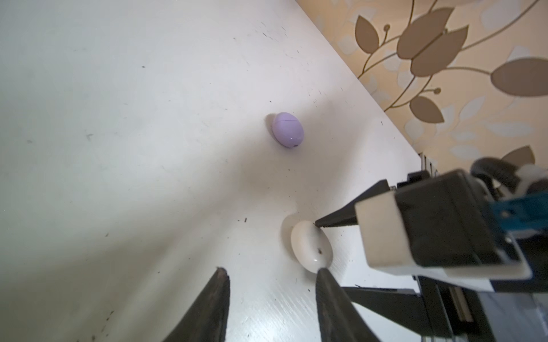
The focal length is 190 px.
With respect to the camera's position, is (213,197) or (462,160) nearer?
(213,197)

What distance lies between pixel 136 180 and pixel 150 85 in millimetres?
98

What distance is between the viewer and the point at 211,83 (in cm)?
23.8

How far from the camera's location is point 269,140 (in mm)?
250

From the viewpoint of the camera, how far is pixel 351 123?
1.378ft

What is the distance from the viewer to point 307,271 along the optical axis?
0.635 feet

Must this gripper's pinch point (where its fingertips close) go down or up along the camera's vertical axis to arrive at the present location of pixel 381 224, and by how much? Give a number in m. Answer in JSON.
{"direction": "up", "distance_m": 0.026}

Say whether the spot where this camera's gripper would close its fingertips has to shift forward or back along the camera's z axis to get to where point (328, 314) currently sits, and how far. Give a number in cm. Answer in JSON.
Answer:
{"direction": "back", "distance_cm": 1.9}

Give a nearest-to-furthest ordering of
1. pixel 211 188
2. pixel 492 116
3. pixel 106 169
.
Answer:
pixel 106 169 → pixel 211 188 → pixel 492 116

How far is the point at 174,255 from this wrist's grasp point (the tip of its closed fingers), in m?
0.09

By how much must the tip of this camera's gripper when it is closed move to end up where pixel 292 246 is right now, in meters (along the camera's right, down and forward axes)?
(0.019, 0.019, 0.091)

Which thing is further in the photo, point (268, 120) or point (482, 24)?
point (482, 24)

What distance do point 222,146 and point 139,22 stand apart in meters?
0.17

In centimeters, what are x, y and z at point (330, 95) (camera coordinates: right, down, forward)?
(12.5, -15.5, 42.4)

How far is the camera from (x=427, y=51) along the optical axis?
1.785ft

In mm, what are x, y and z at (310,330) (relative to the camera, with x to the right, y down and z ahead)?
(32, 133, 169)

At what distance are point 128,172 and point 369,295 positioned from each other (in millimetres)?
208

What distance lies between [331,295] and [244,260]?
0.342 ft

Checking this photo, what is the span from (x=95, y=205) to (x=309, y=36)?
0.58 meters

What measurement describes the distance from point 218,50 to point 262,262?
10.55 inches

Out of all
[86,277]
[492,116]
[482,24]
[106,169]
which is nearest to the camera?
[86,277]

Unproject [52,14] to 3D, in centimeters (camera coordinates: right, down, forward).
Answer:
(-19.3, -12.8, 16.7)

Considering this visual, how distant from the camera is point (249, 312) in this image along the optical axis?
14.8cm

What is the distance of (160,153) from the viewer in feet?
0.54

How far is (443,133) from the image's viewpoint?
23.49 inches

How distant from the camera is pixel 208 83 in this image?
0.23 metres

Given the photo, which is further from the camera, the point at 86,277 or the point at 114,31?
the point at 114,31
